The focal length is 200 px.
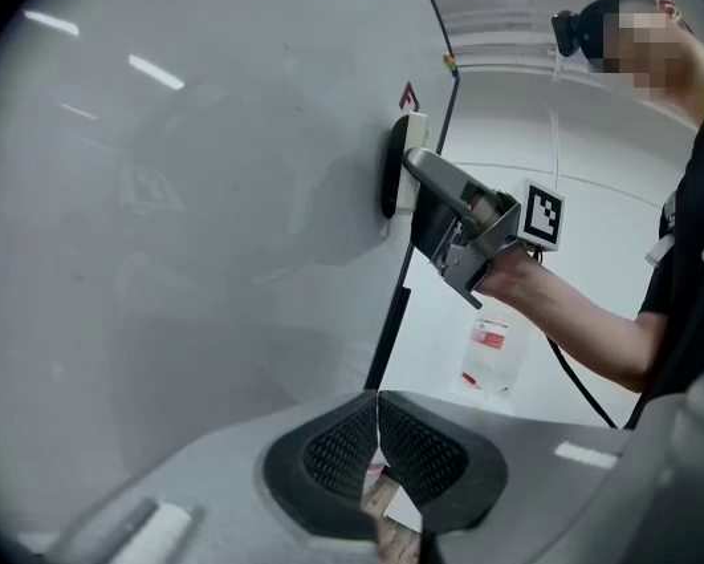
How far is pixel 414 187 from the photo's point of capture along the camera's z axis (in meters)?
0.19

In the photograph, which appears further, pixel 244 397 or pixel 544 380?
pixel 544 380

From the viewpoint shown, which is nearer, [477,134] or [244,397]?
[244,397]

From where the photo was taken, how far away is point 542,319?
0.16 m

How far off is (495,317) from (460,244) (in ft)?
2.49

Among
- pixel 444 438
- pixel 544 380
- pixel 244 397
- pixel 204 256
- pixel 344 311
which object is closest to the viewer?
pixel 444 438

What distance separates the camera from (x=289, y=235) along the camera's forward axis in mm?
158

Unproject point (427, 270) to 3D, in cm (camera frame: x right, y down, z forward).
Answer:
(44.6, -7.5, 113.1)

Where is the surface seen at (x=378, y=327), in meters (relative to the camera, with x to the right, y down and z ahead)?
(0.042, 0.073, 0.316)

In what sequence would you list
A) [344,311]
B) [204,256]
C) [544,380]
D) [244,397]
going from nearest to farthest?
1. [204,256]
2. [244,397]
3. [344,311]
4. [544,380]

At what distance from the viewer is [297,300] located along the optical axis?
0.591ft

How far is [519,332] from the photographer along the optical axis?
2.179 ft

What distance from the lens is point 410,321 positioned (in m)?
1.13

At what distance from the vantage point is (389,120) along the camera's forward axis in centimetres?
20.7

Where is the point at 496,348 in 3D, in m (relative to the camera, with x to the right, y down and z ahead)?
(0.617, 0.284, 0.699)

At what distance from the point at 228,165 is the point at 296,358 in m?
0.17

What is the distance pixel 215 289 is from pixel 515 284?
267mm

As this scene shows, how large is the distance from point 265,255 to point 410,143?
178 mm

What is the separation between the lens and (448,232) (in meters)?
0.22

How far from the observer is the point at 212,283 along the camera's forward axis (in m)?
0.12

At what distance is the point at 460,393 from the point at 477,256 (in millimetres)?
878

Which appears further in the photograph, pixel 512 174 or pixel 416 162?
pixel 512 174

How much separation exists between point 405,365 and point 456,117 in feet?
6.63
